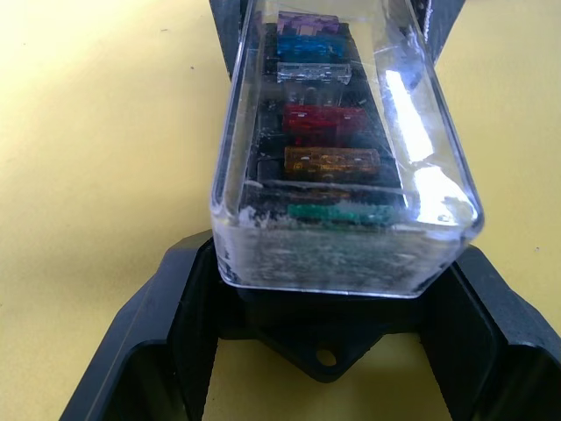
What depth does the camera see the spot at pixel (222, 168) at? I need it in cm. Seen from the camera, the spot at pixel (222, 168) lies at a depth of 6 cm.
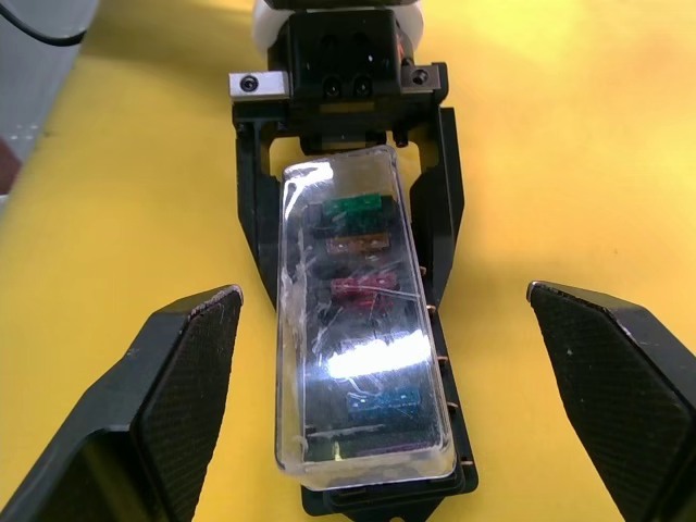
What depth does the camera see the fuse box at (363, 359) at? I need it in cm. Seen from the camera, the fuse box at (363, 359) lies at a depth of 11 cm.
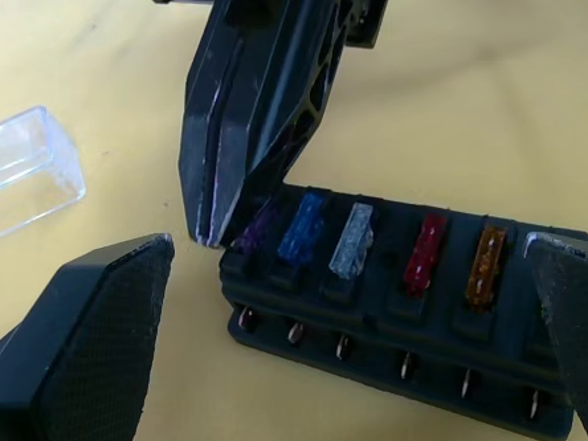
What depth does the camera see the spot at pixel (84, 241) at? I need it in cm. Seen from the camera, the spot at pixel (84, 241) lies at a depth of 19 cm.
